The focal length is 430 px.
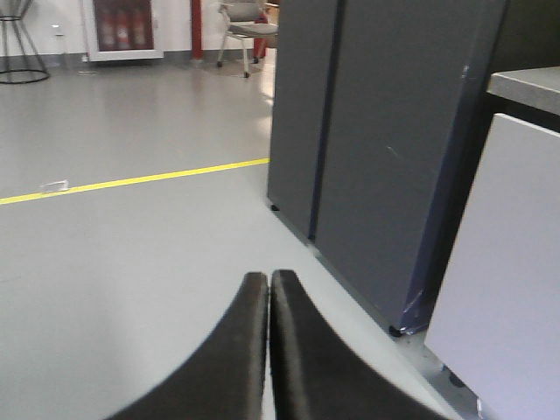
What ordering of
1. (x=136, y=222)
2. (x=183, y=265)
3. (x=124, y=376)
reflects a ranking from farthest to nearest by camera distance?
1. (x=136, y=222)
2. (x=183, y=265)
3. (x=124, y=376)

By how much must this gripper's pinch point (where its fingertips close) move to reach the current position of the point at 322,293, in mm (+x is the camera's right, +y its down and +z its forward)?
(185, 324, 1367)

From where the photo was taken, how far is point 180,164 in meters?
2.358

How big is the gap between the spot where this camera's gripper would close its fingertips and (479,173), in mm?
928

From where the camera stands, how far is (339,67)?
133.2 cm

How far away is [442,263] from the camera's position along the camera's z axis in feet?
3.931

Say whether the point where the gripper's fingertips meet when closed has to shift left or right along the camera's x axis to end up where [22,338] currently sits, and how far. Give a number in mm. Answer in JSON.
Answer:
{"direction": "left", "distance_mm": 704}

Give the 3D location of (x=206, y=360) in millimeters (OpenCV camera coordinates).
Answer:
(-11, 29, 75)

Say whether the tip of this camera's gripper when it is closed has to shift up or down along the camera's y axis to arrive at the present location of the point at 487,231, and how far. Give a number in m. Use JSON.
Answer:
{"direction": "down", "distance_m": 0.058}

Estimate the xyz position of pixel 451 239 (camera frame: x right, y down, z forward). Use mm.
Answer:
(486, 130, 1157)

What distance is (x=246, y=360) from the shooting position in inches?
2.93

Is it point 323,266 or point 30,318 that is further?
point 323,266

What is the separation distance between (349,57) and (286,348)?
1.298 metres

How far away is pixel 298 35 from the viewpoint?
1502mm

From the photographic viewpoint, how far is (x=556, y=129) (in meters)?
0.793

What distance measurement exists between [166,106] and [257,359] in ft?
10.985

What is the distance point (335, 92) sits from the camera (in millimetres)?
1373

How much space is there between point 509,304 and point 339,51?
831 mm

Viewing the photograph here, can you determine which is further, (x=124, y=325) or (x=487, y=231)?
(x=124, y=325)

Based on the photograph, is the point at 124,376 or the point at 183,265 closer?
the point at 124,376

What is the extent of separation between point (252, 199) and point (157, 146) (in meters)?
0.830

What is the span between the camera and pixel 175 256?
1626 mm

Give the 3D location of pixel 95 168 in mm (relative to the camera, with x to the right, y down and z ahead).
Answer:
(-895, -115, 2263)

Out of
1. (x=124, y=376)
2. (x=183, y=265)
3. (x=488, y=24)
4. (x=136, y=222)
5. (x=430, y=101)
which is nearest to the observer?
(x=488, y=24)

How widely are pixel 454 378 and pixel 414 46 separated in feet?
2.897

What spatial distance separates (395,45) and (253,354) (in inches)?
45.58

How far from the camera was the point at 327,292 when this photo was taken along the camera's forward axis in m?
1.493
